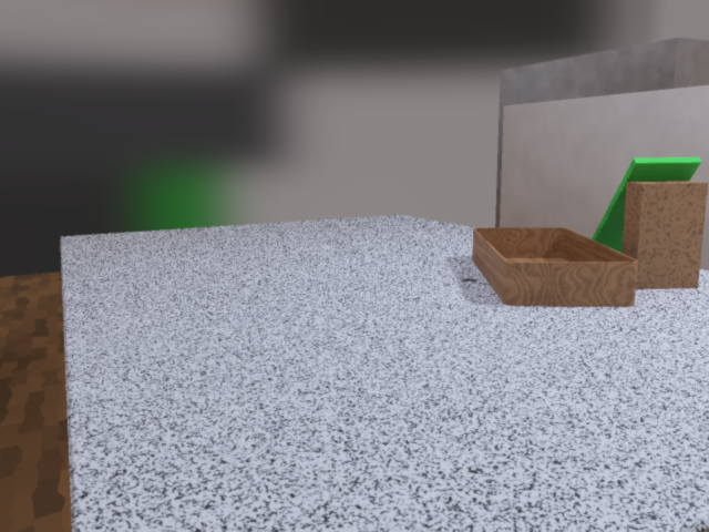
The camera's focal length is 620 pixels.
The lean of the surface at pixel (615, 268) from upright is 3°.
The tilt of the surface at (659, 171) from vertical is 42°.
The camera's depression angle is 11°.
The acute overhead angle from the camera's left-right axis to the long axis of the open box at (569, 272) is 87°.
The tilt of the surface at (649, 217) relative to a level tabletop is 90°.
